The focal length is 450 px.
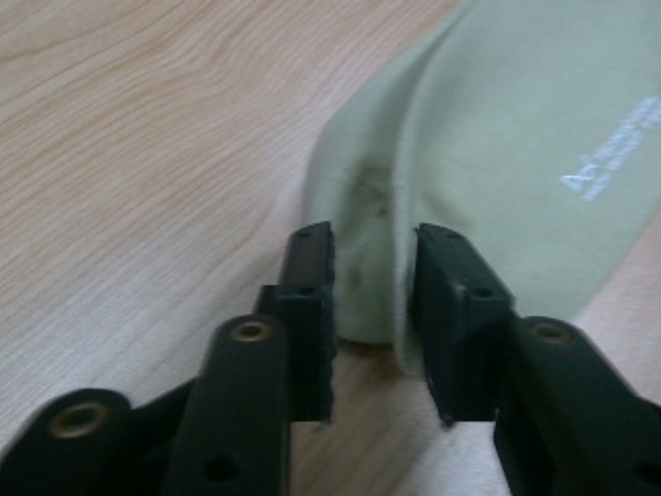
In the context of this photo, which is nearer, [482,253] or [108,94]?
[482,253]

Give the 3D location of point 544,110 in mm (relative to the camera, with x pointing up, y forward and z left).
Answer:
(37, 120, -58)

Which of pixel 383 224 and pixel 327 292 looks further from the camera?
pixel 383 224

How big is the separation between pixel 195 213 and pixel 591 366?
10.0cm

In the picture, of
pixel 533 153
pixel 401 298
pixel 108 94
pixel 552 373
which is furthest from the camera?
pixel 108 94

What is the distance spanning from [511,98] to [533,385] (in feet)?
0.283

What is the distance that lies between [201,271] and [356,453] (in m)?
0.060

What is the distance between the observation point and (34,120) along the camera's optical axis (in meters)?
0.133

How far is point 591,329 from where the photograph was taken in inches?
4.53

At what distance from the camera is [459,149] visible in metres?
0.112

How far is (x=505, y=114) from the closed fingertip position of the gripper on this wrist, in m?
0.056

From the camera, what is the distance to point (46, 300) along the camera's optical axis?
0.378ft

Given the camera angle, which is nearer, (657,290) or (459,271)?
(459,271)

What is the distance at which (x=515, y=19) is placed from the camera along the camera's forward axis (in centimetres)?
13.2

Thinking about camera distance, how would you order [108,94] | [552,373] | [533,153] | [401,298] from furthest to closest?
[108,94] → [533,153] → [401,298] → [552,373]

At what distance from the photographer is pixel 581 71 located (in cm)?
12.6

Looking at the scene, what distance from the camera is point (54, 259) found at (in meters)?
0.119

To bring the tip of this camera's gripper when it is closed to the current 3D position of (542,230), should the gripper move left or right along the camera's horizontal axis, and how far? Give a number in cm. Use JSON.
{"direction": "right", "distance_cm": 4.1}

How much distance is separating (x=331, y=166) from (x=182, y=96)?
5.8 centimetres

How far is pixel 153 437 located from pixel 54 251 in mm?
78

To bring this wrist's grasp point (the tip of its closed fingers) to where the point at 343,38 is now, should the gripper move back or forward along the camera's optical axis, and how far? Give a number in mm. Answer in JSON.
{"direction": "forward", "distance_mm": 34}

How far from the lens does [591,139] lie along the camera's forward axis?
0.388 ft

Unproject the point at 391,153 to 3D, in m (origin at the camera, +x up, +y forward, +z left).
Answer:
(0.023, 0.109, -0.015)

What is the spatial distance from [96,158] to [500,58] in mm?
119

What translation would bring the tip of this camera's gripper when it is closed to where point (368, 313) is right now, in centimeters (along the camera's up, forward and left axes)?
(-0.6, -1.7, 0.2)

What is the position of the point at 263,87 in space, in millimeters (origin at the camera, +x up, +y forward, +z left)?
(50, 139, 21)

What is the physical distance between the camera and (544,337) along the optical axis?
68 millimetres
